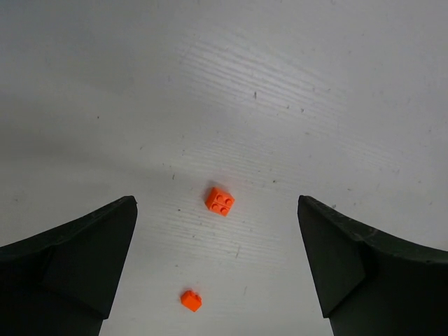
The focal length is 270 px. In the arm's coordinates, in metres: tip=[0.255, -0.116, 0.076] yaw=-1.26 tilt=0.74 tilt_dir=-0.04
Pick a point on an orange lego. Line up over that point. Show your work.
Orange lego: at (220, 201)
Where the gripper would land: (193, 176)
Offset right in the picture ~ 0.018 m
Offset up in the picture ~ -0.017 m
Picture right, in the arm's axes = (cos(yaw), sin(yaw)) = (cos(-1.26), sin(-1.26)) = (0.306, -0.952)
Picture up, in the arm's axes = (-sin(yaw), cos(yaw)) = (0.952, 0.306)
Move = offset right * picture right + offset up * picture up = 0.018 * (0.306, -0.952) + (-0.017) * (0.952, 0.306) = (-0.011, -0.022) m
Goal = tip + move = (0.255, -0.116) + (-0.011, -0.022) = (0.244, -0.138) m
Length of the move = sqrt((-0.011)**2 + (-0.022)**2) = 0.025 m
Lined up before the move (within 0.02 m)? 0.025 >= 0.02, so no
